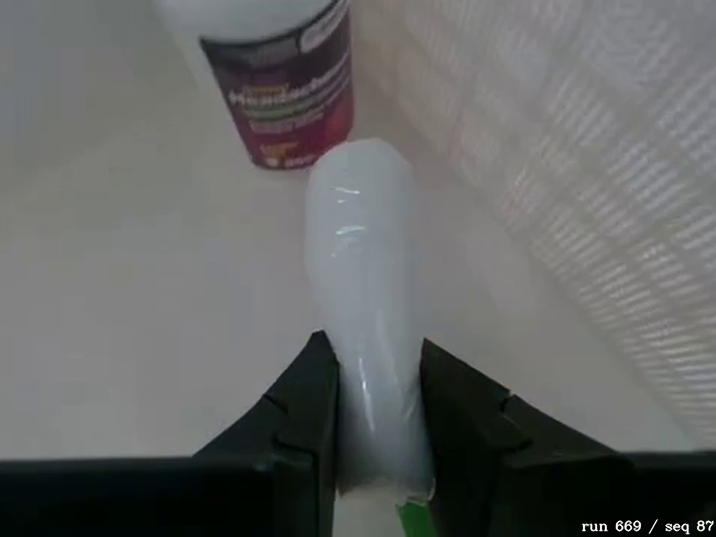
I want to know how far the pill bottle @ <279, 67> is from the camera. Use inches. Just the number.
6.0
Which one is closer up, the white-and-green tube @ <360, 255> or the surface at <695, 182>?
white-and-green tube @ <360, 255>
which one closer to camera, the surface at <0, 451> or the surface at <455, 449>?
surface at <455, 449>
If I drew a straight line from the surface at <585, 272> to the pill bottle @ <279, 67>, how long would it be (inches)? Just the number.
5.2
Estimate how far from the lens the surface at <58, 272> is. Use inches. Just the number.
8.1
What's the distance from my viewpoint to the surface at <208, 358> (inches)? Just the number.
7.7
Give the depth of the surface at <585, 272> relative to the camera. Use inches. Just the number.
7.3
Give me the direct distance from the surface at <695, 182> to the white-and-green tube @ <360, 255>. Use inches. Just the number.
3.7
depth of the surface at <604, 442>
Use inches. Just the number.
7.3
